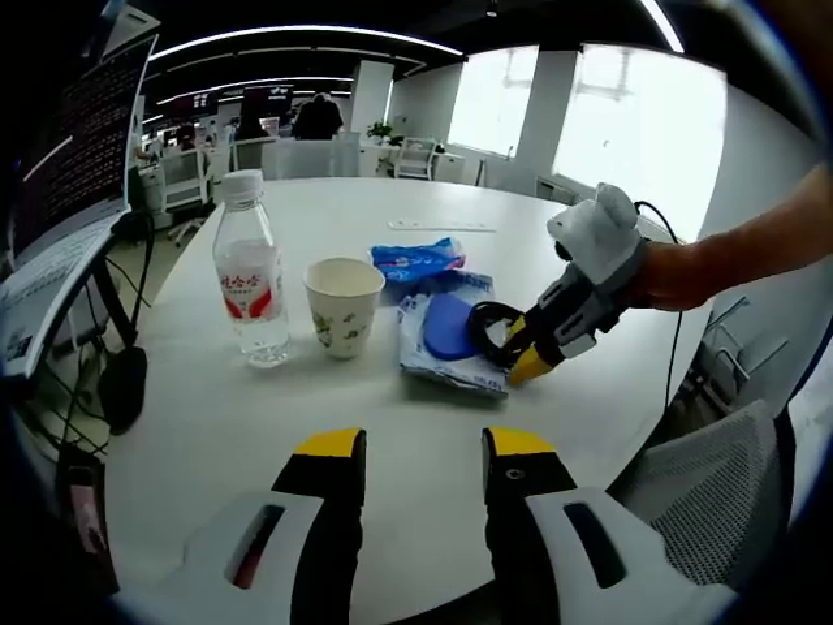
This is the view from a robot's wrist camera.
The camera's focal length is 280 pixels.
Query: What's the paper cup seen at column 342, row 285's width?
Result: 6.0 cm.
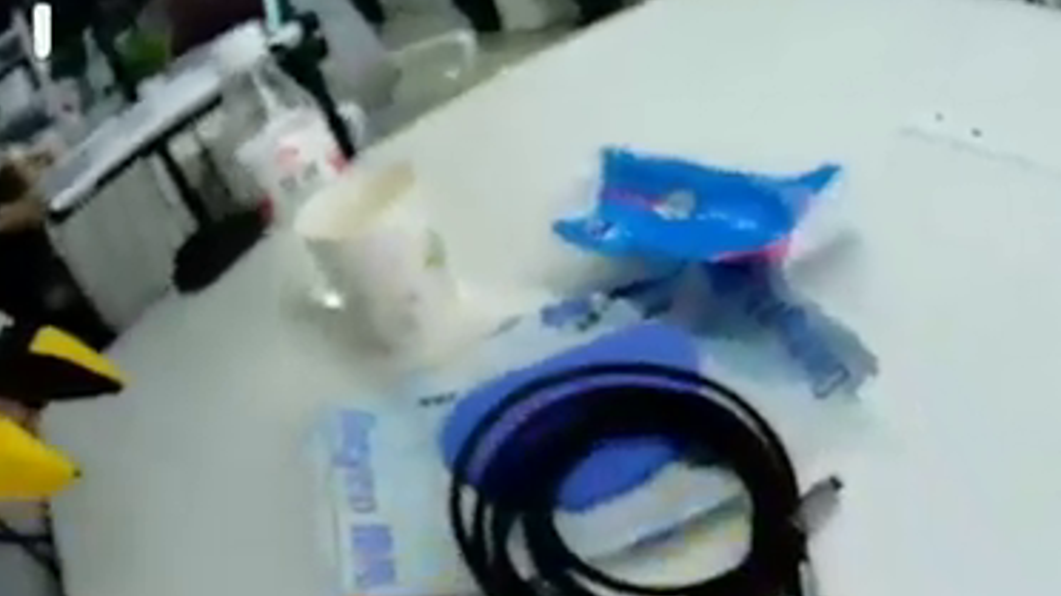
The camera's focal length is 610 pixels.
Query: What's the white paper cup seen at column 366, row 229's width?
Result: 5.6 cm.
